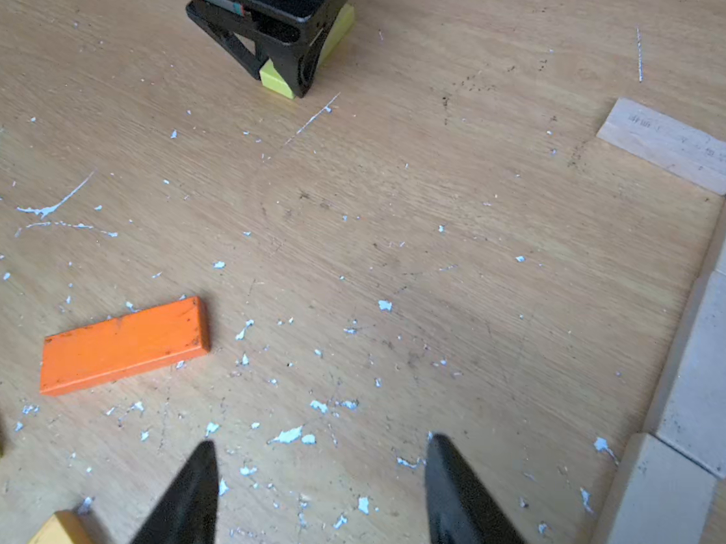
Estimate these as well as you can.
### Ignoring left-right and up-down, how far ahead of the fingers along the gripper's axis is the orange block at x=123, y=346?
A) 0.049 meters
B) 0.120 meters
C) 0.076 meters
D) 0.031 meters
B

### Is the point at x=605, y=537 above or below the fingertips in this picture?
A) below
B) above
A

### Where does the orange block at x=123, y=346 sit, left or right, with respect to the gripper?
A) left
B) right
A

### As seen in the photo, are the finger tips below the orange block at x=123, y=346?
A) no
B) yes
B

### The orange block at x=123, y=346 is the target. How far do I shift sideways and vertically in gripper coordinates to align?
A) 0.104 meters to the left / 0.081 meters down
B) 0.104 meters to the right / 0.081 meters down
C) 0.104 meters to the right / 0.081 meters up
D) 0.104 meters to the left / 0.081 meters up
A

